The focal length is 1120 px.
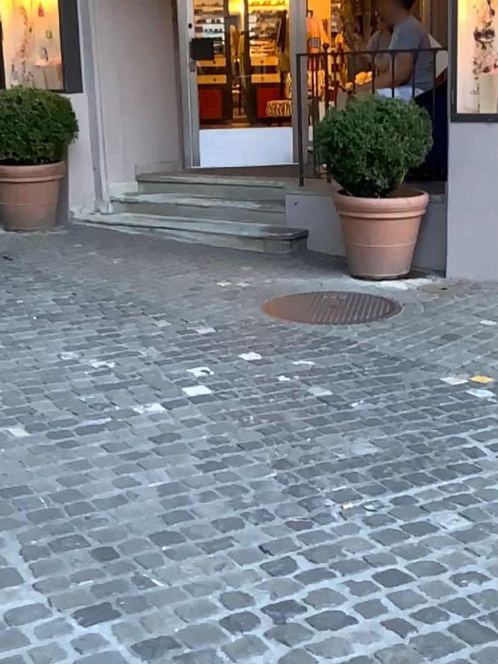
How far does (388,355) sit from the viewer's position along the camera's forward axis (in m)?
4.95

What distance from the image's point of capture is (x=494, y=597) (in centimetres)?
275

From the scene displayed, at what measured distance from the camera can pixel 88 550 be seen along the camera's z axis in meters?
3.03

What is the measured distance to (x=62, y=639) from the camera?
2561 millimetres

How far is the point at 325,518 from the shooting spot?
10.6 ft

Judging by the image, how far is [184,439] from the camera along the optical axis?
12.7 ft

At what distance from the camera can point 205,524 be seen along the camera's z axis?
10.5 ft

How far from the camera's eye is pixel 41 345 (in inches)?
197
